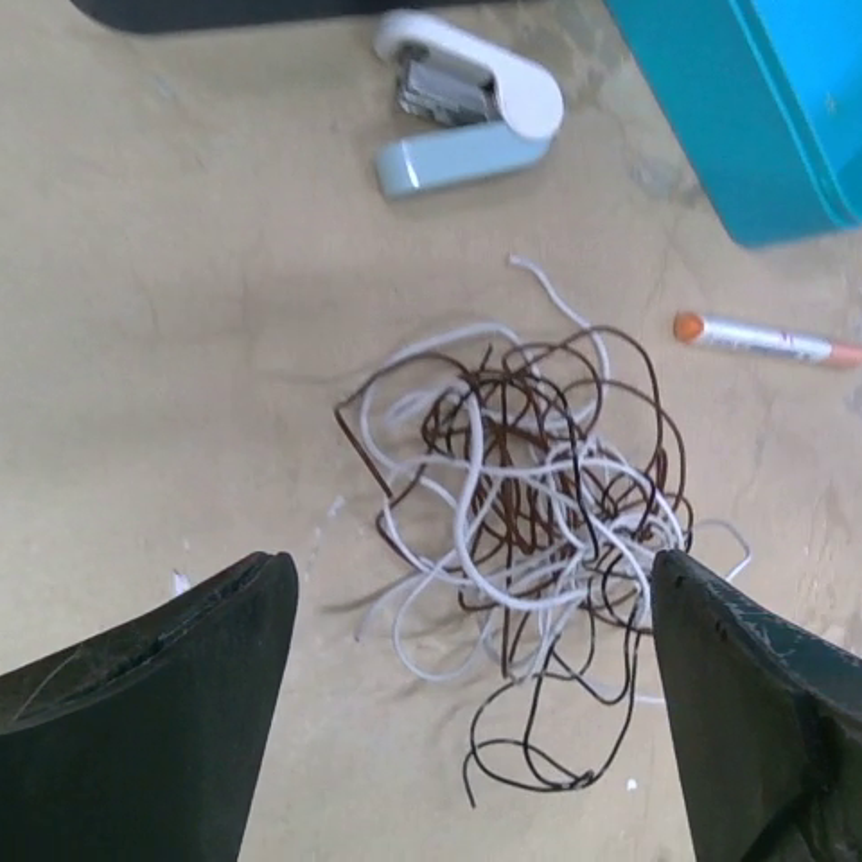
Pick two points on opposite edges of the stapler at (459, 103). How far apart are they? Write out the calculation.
Real size ~ 5.7 cm
Opposite edges: (398, 105), (563, 102)
Size in the image = sqrt((563 - 398)**2 + (105 - 102)**2) = 165 px
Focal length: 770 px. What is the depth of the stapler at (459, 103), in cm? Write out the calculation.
Distance = focal length * real size / size in the image = 770 * 5.7 / 165 = 26.6 cm
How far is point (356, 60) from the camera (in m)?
0.260
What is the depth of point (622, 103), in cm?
31.9
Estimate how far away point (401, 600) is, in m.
0.277
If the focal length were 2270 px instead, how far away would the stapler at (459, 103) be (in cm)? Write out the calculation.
Distance = focal length * real size / size in the image = 2270 * 5.7 / 165 = 78.4 cm
